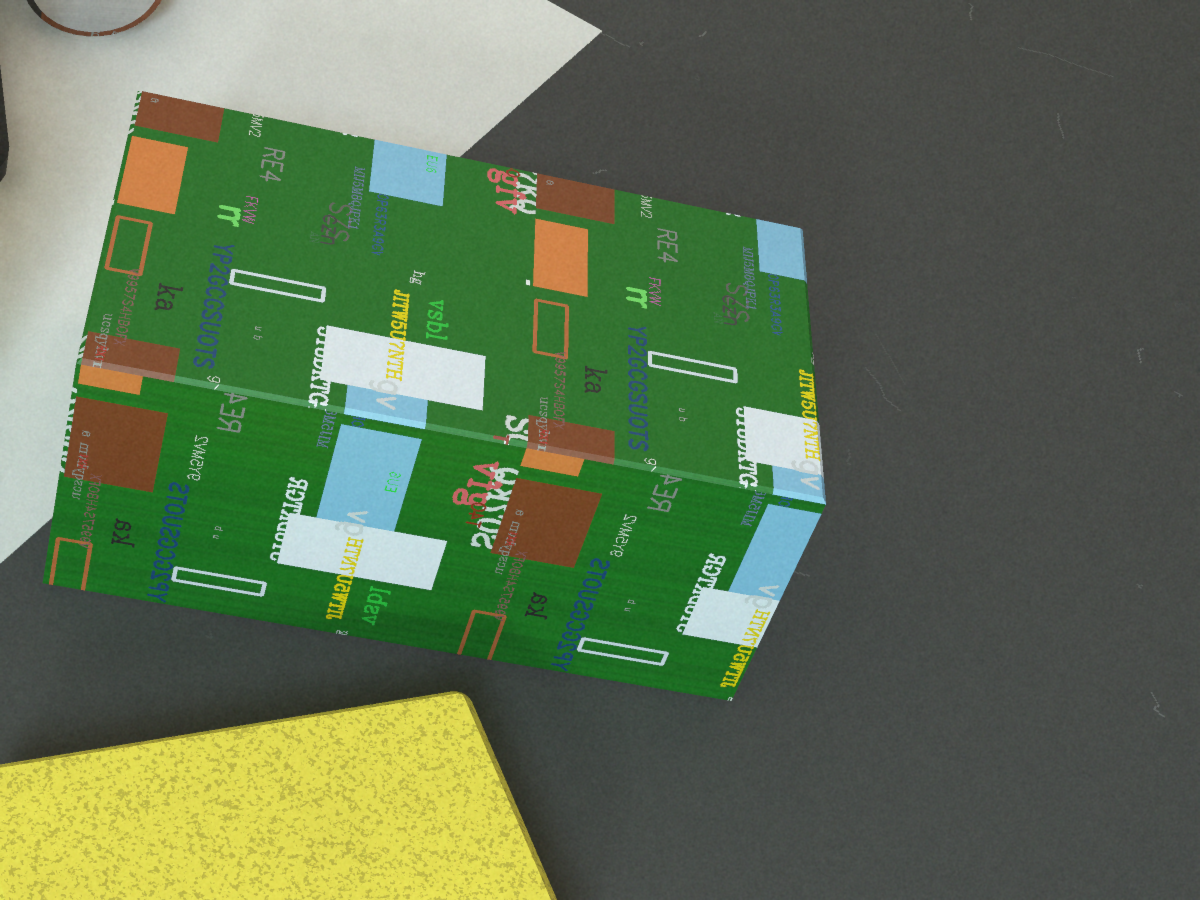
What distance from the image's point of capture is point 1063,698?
499mm

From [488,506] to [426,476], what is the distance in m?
0.01

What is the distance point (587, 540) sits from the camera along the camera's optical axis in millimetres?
441

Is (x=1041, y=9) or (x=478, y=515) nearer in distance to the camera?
(x=478, y=515)

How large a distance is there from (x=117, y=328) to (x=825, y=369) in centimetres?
19.0

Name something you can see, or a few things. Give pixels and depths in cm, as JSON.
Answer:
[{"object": "box", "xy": [439, 404], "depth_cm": 42.5}]

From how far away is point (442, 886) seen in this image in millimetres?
389

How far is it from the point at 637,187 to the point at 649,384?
0.479ft

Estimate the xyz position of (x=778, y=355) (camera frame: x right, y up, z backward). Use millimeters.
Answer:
(34, 18, -457)

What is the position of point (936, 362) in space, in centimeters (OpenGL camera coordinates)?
(7.8, 2.0, -56.3)

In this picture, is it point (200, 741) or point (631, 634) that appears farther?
point (631, 634)

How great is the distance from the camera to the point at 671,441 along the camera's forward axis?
43.4cm

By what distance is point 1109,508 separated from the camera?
54.4 centimetres

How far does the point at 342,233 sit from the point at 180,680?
87 millimetres

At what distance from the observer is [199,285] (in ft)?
1.41

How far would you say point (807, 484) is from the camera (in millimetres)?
435

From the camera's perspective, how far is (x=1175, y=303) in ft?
1.98

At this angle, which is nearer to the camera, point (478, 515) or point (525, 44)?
point (478, 515)
